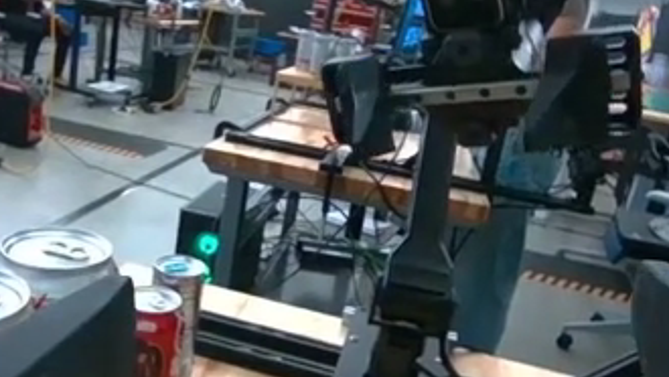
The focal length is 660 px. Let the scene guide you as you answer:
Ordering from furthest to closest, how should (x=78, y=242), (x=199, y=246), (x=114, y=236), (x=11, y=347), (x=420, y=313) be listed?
(x=114, y=236) > (x=199, y=246) > (x=420, y=313) > (x=78, y=242) > (x=11, y=347)

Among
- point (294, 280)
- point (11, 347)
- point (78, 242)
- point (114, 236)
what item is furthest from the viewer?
point (114, 236)

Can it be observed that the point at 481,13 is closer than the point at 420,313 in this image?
Yes

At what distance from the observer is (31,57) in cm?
525.5

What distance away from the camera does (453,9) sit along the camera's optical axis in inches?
15.45

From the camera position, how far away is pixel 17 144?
4438 millimetres

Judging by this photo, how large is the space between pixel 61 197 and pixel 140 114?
213.8 cm

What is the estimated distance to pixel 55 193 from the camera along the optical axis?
12.026 ft

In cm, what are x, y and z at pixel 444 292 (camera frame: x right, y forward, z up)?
(11.3, 68.8, -10.8)

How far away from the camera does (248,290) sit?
97.78 inches

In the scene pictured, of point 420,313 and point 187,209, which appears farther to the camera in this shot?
point 187,209

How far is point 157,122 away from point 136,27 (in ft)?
3.41

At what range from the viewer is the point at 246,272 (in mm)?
2383

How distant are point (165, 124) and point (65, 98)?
1017 mm

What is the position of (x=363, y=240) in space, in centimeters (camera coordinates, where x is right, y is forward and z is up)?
(12.2, 288.7, -22.6)

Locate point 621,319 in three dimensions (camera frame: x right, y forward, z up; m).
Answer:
(1.408, 3.319, -0.646)

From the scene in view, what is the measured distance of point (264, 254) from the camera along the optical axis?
2.75 m

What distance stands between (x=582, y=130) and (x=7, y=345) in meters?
0.34

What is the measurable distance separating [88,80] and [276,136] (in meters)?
4.30

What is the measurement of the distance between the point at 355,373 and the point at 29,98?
4.25 meters

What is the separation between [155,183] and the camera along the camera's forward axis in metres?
4.15

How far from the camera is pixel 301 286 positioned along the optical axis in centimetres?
273.8

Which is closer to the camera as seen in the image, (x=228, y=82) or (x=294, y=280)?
(x=294, y=280)
